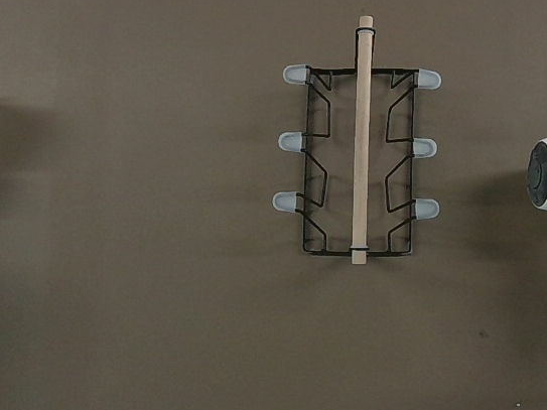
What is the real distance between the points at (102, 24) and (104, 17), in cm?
1.0
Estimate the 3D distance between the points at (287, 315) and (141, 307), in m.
0.178
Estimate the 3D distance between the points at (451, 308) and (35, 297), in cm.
50.4
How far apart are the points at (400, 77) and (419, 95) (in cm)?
3.3
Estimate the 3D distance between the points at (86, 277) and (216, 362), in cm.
18.9
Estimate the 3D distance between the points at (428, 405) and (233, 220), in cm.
32.3
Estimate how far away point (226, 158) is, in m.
0.857
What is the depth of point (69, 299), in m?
0.837
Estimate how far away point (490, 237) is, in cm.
84.7
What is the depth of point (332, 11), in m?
0.882
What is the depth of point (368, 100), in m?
0.686
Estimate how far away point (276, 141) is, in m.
0.857
